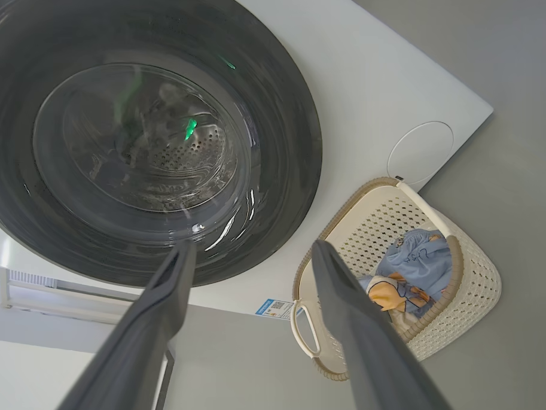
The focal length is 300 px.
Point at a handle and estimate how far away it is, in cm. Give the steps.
Position in the image: (309, 352)
Edges: (295, 300), (312, 357)
Apparent size = sqrt((312 - 295)**2 + (357 - 300)**2) = 59 px
Physical size ~ 9.4 cm
Depth = focal length * physical size / apparent size = 300 * 9.4 / 59 = 47.8 cm
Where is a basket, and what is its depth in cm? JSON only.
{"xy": [386, 209], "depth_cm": 47.4}
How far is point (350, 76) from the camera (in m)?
0.366
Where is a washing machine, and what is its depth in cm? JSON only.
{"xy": [104, 123], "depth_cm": 40.3}
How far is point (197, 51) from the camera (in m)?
0.308
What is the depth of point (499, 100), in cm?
43.6
